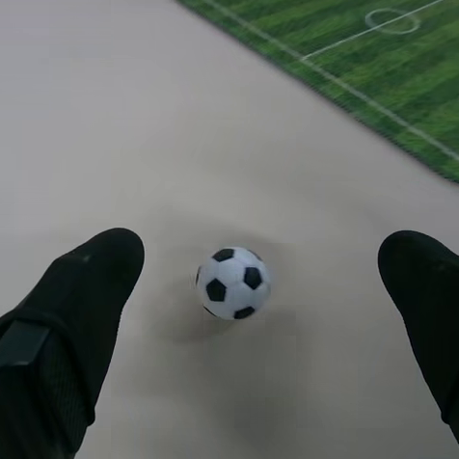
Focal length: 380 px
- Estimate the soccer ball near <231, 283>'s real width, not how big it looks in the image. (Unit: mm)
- ~21 mm
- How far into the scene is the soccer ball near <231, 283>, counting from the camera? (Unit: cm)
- ~10.4 cm
